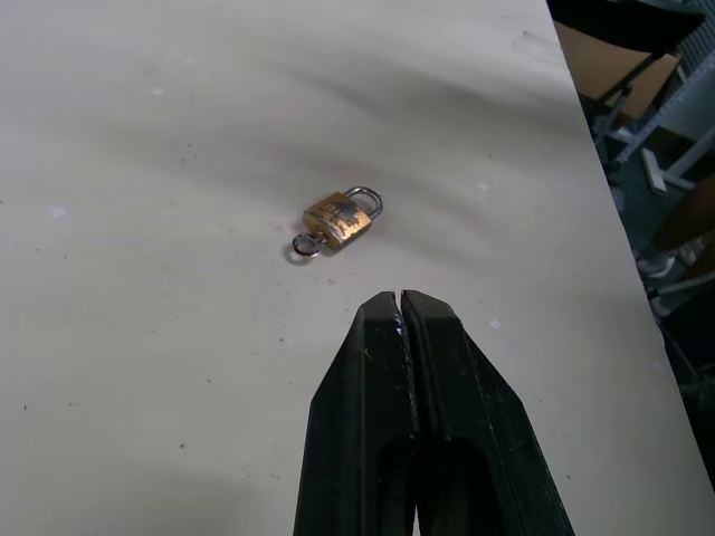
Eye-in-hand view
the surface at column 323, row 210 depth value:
7.5 in.
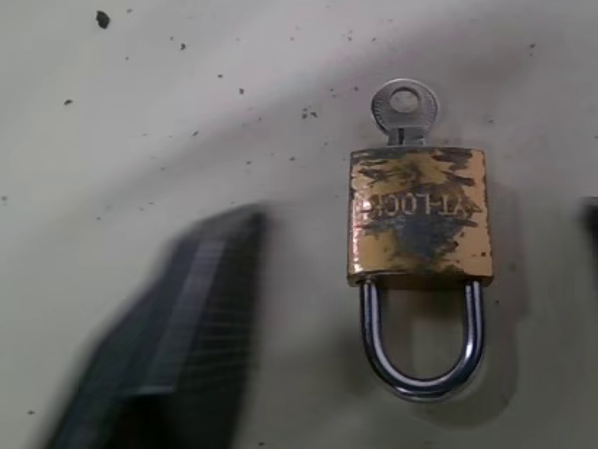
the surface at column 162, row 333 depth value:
2.7 in.
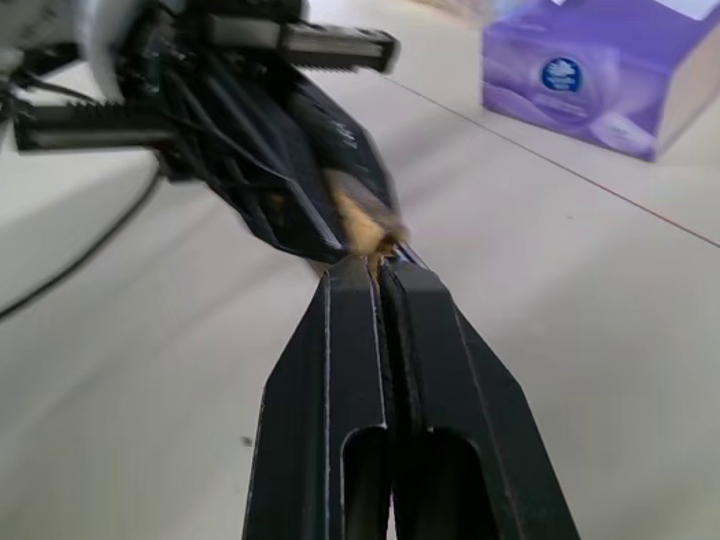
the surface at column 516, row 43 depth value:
12.8 in.
